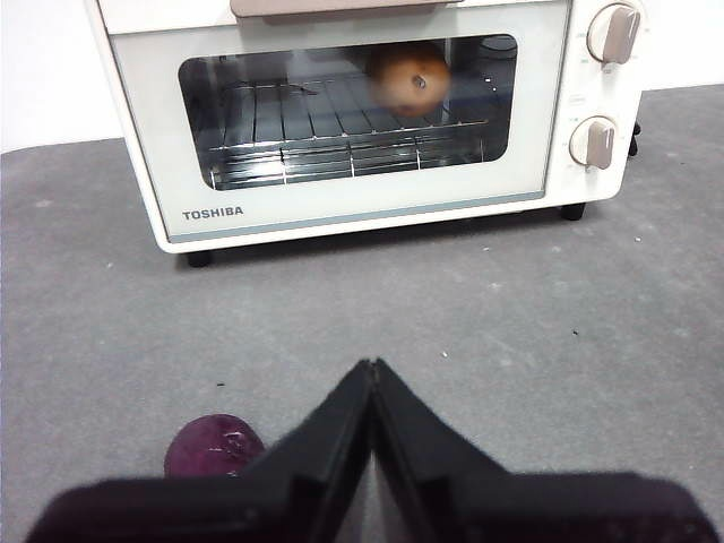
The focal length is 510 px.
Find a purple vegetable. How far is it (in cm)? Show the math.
Location: (217, 444)
Opposite edges: (169, 446), (262, 444)
Size in the image = √((262 − 169)² + (446 − 444)²) = 93 px
Physical size ≈ 3.9 cm
Depth = focal length × physical size ÷ size in the image = 510 × 3.9 ÷ 93 = 21.4 cm
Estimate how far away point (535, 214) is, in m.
0.458
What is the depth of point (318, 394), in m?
0.289
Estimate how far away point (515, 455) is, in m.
0.249
